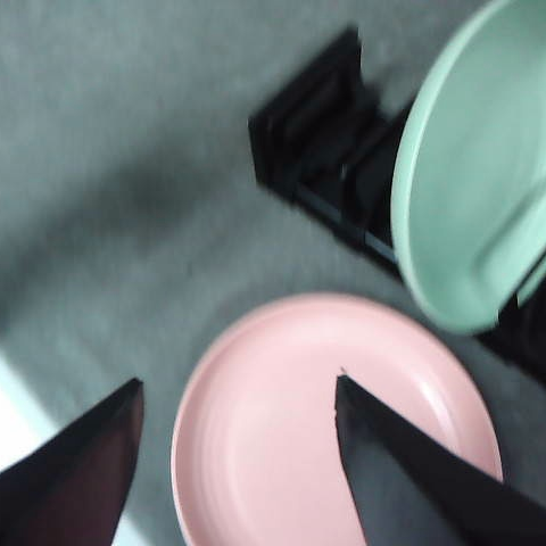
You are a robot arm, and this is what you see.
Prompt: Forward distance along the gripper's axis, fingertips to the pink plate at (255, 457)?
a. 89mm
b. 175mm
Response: b. 175mm

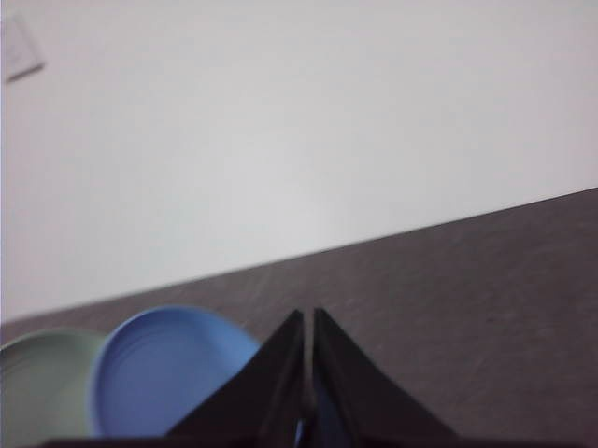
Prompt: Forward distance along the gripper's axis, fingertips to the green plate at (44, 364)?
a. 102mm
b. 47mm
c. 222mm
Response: c. 222mm

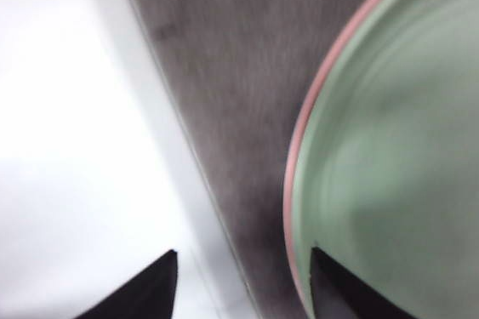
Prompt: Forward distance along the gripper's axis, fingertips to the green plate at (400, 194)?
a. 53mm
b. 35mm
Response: a. 53mm

